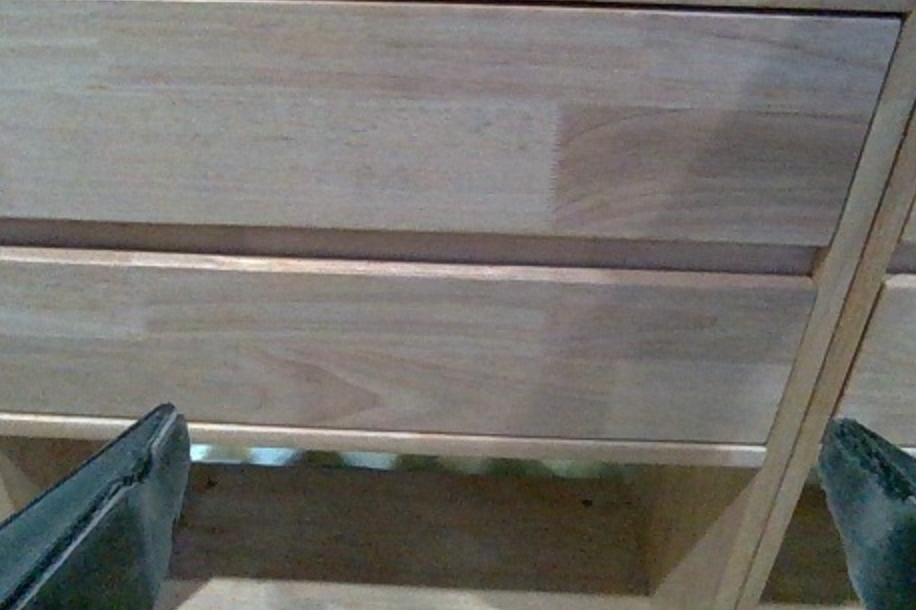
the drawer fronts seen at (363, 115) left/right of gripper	Left.
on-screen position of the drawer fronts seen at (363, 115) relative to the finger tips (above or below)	Above.
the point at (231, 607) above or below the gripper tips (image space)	Below.
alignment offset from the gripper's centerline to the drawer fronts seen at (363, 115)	1.8 inches left, then 2.7 inches down.
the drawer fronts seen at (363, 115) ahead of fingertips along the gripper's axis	13.1 inches.
